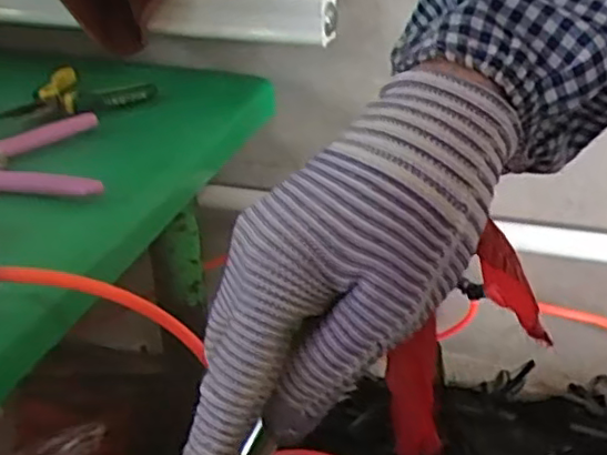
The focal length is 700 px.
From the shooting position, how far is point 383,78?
78.9 centimetres

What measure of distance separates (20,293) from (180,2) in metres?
0.377

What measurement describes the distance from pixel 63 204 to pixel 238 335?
32.9 cm

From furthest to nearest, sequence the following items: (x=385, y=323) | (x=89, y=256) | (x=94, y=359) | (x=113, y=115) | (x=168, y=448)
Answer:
(x=94, y=359) > (x=168, y=448) > (x=113, y=115) > (x=89, y=256) > (x=385, y=323)

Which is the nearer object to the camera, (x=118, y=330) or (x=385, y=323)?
(x=385, y=323)

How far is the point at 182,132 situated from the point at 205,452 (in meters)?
0.466

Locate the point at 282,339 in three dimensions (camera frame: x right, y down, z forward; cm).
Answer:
(-0.7, 3.6, 22.6)

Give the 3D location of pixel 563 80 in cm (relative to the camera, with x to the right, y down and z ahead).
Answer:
(8.9, -5.1, 23.9)

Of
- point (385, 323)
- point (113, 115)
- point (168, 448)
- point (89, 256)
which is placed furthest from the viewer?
point (168, 448)

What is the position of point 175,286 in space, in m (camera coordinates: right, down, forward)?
(-0.141, 0.066, 0.787)

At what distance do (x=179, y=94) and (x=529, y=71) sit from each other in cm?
51.5

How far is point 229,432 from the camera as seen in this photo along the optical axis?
0.225m

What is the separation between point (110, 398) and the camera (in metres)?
0.972

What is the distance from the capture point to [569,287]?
83.1cm

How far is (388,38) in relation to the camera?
0.742 metres

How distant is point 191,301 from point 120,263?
0.949 feet

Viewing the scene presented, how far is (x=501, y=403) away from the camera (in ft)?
2.923

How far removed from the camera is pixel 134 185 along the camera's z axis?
21.44 inches

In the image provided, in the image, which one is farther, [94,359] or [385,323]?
[94,359]

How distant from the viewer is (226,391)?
0.738 ft

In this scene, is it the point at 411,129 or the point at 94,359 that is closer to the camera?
the point at 411,129

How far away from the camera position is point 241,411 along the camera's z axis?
8.86 inches

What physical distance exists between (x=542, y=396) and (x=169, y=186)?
57.4cm
